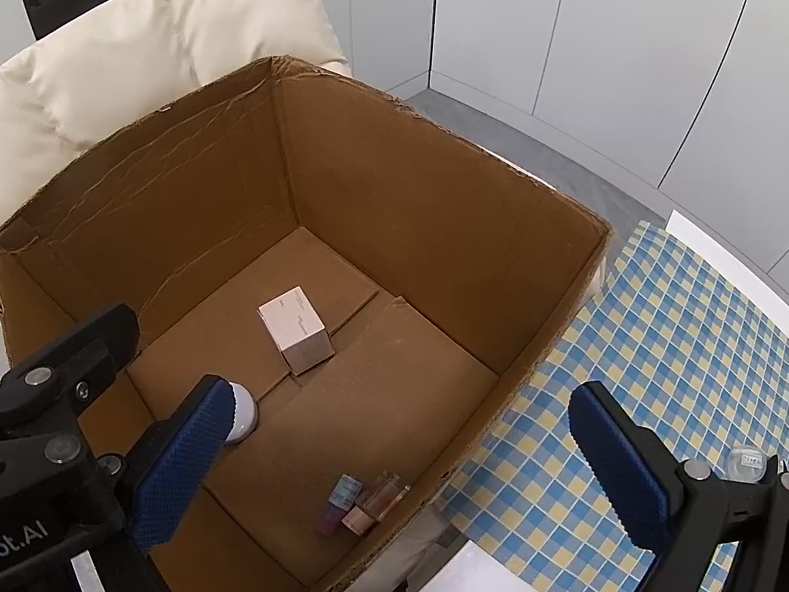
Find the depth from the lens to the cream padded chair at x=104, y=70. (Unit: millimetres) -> 283 millimetres
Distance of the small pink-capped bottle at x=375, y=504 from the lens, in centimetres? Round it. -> 27 centimetres
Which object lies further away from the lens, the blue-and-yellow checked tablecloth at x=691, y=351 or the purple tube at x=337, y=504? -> the blue-and-yellow checked tablecloth
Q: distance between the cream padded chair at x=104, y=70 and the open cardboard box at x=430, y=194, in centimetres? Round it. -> 35 centimetres
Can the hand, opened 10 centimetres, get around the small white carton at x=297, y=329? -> yes
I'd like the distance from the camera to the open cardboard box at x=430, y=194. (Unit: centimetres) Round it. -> 27 centimetres
